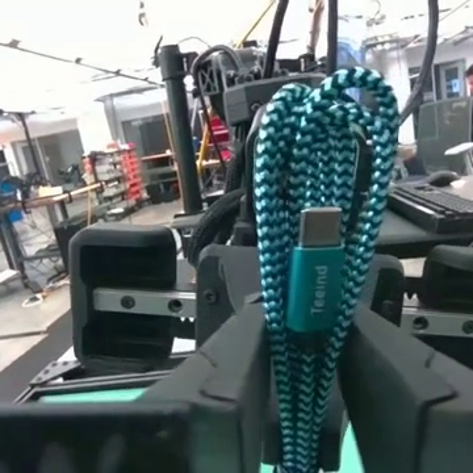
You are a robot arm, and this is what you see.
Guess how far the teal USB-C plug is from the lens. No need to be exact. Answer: 8cm.
